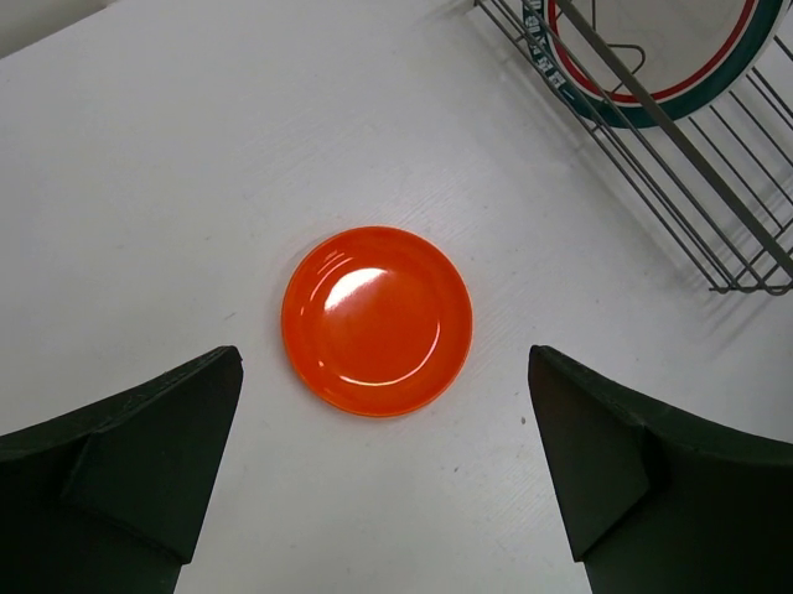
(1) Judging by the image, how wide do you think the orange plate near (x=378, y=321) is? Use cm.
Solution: Roughly 14.9 cm
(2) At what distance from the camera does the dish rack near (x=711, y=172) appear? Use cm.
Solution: Roughly 34.9 cm
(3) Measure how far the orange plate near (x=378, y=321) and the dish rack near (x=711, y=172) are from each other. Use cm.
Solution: Roughly 27.0 cm
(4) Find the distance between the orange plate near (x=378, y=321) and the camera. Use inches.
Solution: Roughly 15.3 in
